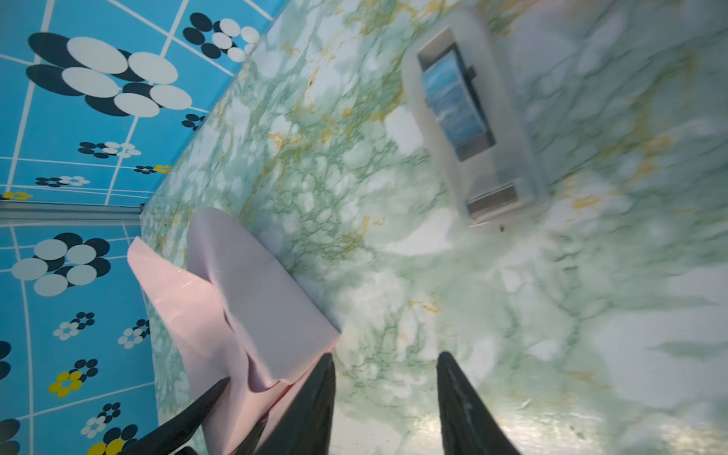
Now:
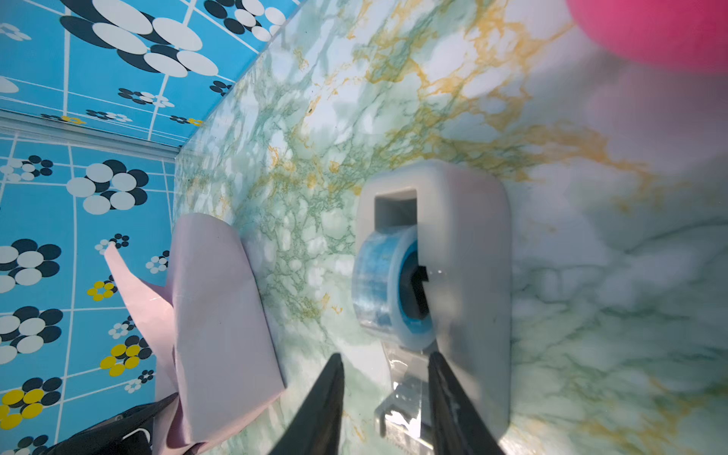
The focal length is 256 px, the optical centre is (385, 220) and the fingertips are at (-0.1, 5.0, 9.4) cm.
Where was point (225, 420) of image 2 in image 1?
[297, 360]
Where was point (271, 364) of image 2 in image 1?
[319, 317]
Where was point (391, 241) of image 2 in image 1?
[441, 63]
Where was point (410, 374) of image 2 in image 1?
[478, 177]
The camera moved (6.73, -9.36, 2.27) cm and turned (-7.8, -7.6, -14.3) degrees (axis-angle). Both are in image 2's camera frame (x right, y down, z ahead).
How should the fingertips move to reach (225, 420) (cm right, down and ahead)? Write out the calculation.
In image 1: (297, 360)
Lens distortion: small
With the camera's turn undone = (297, 360) rotated by (7.8, 7.6, 14.3) degrees = (313, 294)
Shift in y = 294 - 420 = -126 px
Pixels from centre = 294 - 220 = 74 px
Depth = (focal length · move down - pixels from centre · move ahead) / shift = (256 · (-9.36) - 74 · 2.27) / (-126) = (-2396.16 - 167.98) / (-126) = -2564.14 / (-126) = 20.4 cm
Right of the camera ≈ -13.0 cm
Down from the camera ≈ 15.1 cm
Offset = (right, down, depth) - fingertips = (-13.0, 15.1, 20.4) - (-0.1, 5.0, 9.4) = (-12.9, 10.1, 11.0) cm
Between the fingers? no
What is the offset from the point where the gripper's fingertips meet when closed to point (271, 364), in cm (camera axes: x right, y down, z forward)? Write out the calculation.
In image 1: (319, 317)
Lens distortion: small
With the camera's turn undone = (319, 317) rotated by (7.8, 7.6, 14.3) degrees = (339, 263)
Shift in y = 263 - 364 = -101 px
Pixels from centre = 263 - 220 = 43 px
Depth = (focal length · move down - pixels from centre · move ahead) / shift = (256 · (-9.36) - 43 · 2.27) / (-101) = (-2396.16 - 97.61) / (-101) = -2493.77 / (-101) = 24.7 cm
Right of the camera ≈ -11.2 cm
Down from the camera ≈ 13.1 cm
Offset = (right, down, depth) - fingertips = (-11.2, 13.1, 24.7) - (-0.1, 5.0, 9.4) = (-11.1, 8.1, 15.3) cm
Between the fingers? no
